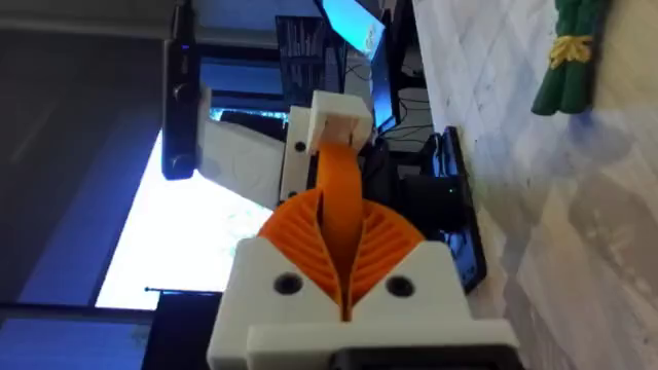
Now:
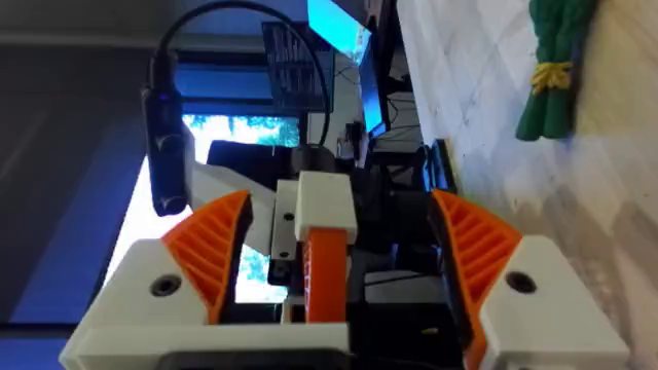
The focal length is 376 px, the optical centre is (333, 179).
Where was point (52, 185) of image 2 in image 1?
[63, 171]
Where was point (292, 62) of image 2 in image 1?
[304, 56]
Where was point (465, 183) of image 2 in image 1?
[476, 166]
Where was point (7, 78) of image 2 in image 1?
[23, 65]
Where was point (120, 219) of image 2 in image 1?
[128, 207]
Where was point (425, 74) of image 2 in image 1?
[438, 63]
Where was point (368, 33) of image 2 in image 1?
[382, 27]
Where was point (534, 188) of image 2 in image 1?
[547, 167]
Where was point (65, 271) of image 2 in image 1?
[72, 256]
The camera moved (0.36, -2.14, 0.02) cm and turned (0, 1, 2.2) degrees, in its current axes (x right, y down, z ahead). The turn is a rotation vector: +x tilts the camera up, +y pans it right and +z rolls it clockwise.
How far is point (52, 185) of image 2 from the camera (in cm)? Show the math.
In image 1: (63, 171)
Lens distortion: small
Without the rotation = (63, 171) rotated by (0, -1, -2.2) degrees = (53, 182)
Parallax in y = 182 − 185 = -3 px, too small to triangulate
Depth ≈ 248.4 cm
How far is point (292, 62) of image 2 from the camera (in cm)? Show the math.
In image 1: (304, 56)
Lens distortion: small
Without the rotation = (304, 56) rotated by (0, -1, -2.2) degrees = (293, 57)
Parallax in y = 57 − 62 = -5 px, too small to triangulate
Depth ≈ 206.7 cm
